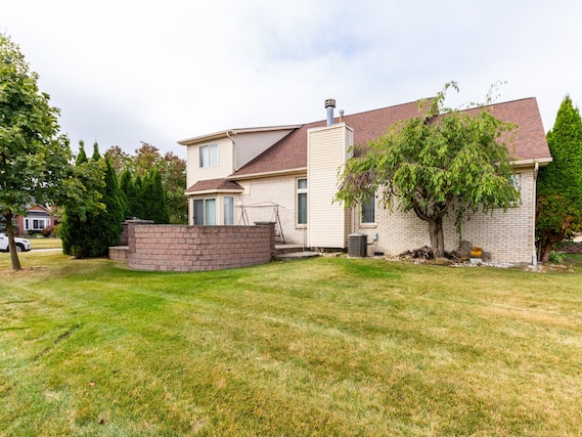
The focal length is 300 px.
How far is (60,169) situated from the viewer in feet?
26.3

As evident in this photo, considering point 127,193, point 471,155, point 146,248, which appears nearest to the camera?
point 471,155

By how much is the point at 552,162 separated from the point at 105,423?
12.2 m

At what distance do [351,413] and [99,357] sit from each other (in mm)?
2541

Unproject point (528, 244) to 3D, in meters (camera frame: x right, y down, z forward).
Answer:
(7.09, 0.76, 8.63)

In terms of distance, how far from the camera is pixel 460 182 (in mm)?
7455

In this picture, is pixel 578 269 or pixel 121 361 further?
pixel 578 269

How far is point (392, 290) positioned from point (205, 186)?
1069 centimetres

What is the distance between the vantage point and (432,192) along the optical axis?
820 centimetres

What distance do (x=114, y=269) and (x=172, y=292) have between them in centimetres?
399

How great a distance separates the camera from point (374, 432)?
1.94 metres

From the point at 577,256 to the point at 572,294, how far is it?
9.33 metres

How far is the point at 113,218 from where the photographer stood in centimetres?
1203

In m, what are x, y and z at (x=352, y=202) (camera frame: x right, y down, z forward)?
(1.94, -0.52, 9.29)

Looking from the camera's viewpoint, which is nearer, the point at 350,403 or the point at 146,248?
the point at 350,403

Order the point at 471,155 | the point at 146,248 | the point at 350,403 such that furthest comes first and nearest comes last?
the point at 146,248 → the point at 471,155 → the point at 350,403

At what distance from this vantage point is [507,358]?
293cm

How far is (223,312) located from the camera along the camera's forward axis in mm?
4486

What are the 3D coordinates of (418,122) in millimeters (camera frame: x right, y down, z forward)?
(3631, -2726, 8304)

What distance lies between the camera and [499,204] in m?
7.51

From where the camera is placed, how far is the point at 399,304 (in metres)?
4.81

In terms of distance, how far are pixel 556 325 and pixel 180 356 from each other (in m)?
4.67

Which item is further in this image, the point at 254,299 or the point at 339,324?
the point at 254,299
